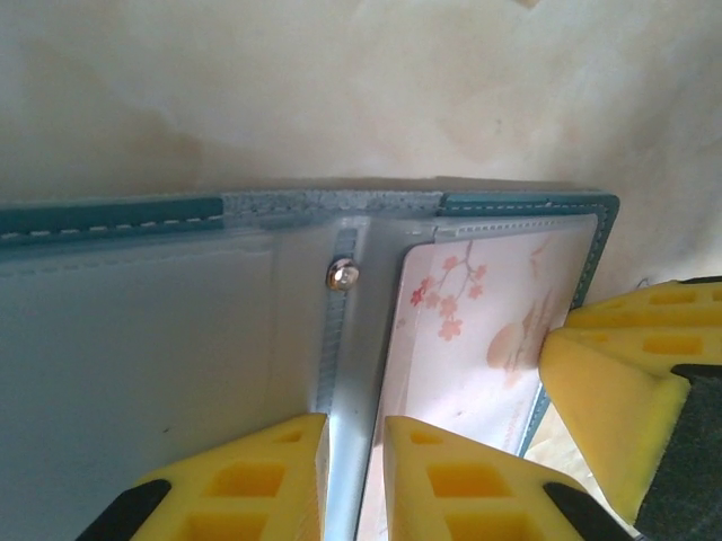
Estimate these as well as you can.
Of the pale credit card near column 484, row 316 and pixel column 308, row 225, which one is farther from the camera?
the pale credit card near column 484, row 316
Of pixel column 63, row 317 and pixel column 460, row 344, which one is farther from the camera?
pixel column 460, row 344
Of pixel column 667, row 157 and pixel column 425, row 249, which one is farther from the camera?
pixel column 667, row 157
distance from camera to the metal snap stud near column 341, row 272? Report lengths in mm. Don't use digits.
seventy-nine millimetres
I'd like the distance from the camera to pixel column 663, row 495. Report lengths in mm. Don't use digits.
eighty-four millimetres
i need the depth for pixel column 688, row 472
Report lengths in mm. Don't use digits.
eighty millimetres
